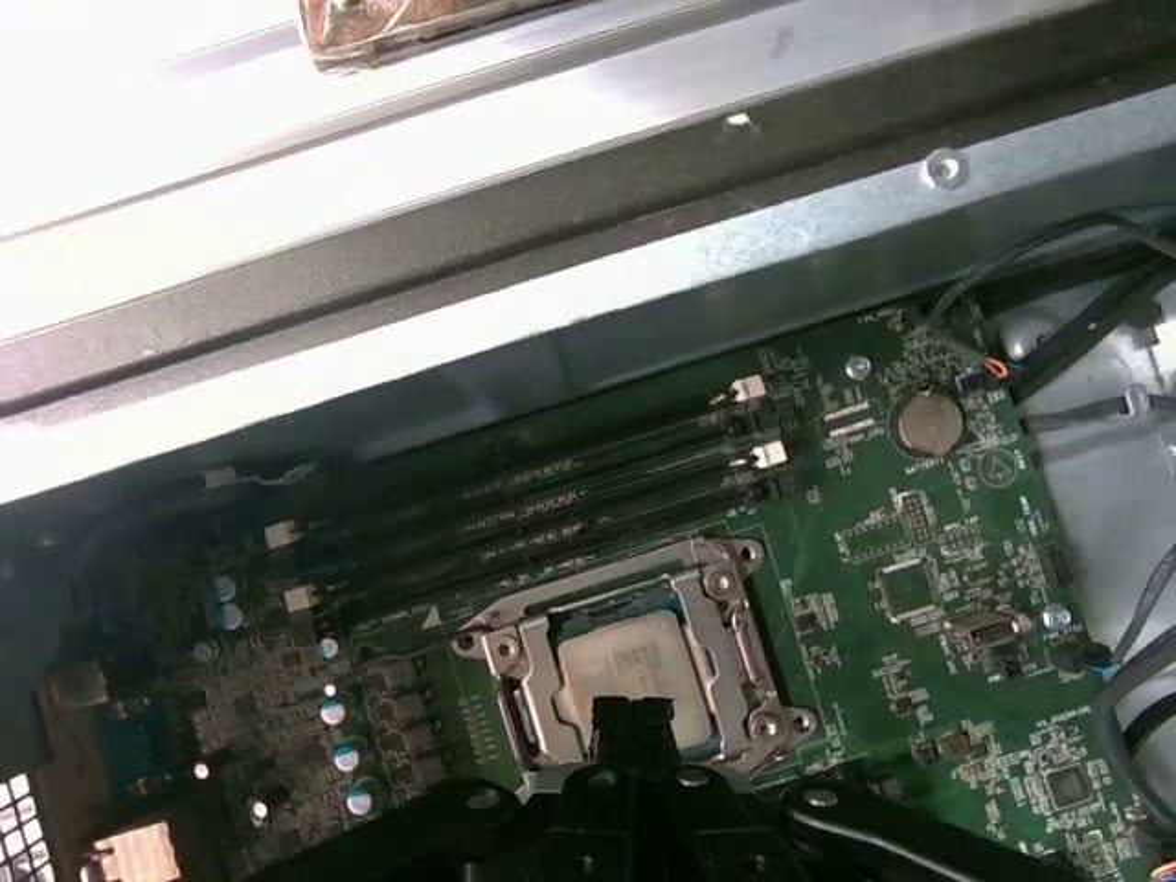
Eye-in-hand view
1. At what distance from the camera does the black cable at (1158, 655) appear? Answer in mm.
191 millimeters
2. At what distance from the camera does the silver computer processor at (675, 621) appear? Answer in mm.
223 millimeters
